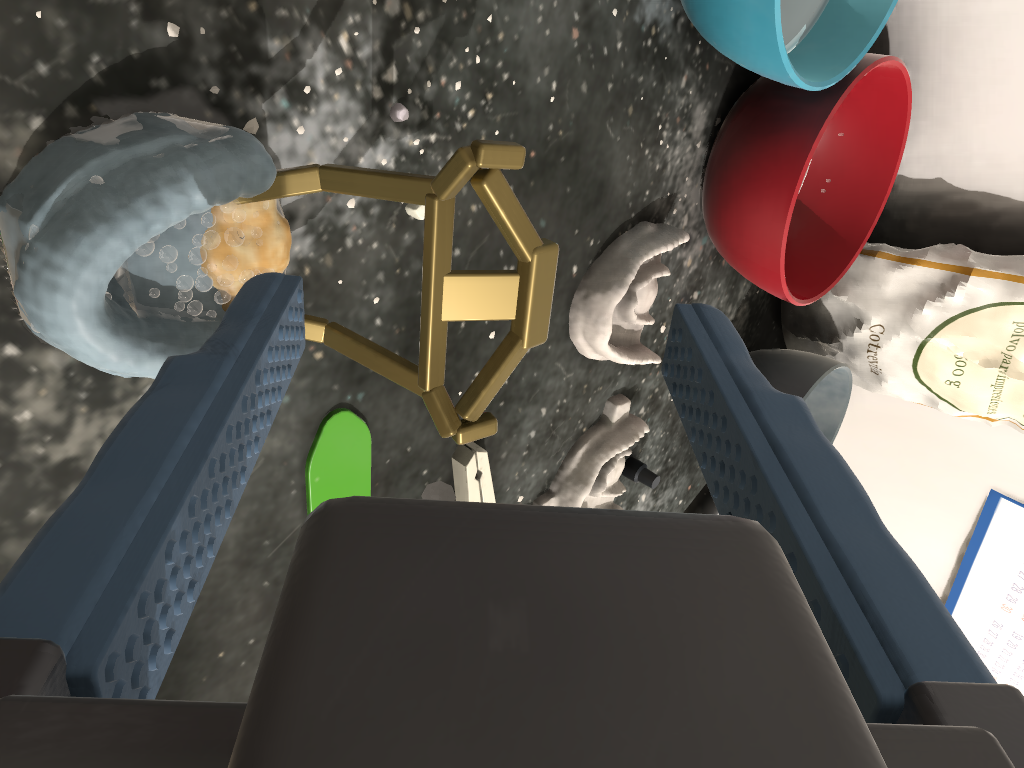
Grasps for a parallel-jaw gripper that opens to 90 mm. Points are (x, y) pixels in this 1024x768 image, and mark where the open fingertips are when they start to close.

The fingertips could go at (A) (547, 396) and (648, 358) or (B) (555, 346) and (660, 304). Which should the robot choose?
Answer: B

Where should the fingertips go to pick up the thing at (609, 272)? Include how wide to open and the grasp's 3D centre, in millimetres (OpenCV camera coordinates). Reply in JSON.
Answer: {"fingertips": [[597, 372], [645, 211]], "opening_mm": 74, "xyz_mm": [47, -39, 339]}

